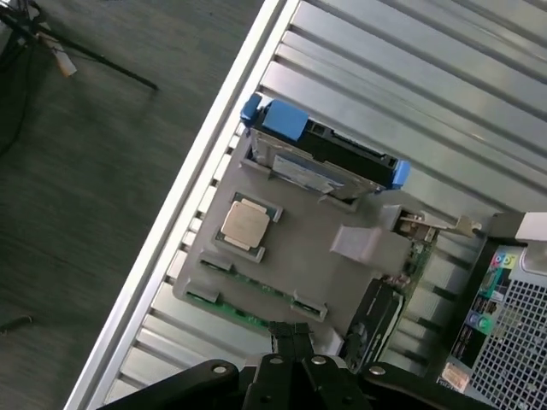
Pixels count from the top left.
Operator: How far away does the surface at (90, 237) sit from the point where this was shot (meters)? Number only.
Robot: 1.197
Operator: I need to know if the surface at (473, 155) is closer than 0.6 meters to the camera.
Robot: yes
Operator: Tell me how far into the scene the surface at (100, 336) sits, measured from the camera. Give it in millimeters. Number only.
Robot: 372
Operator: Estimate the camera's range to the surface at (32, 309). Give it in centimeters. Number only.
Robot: 118.4
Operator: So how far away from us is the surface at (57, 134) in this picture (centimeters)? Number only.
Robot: 121.4
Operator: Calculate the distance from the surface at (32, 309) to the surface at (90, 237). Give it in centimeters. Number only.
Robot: 32.9
